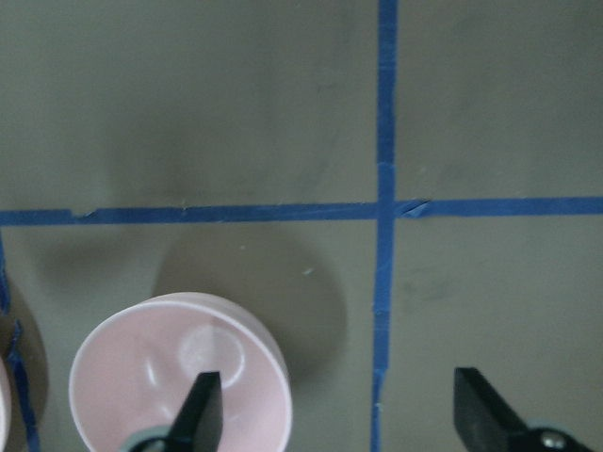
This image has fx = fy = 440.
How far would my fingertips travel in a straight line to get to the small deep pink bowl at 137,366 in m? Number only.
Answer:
0.160
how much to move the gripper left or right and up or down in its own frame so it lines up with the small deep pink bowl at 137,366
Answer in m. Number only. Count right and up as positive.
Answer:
[-0.115, -0.039]
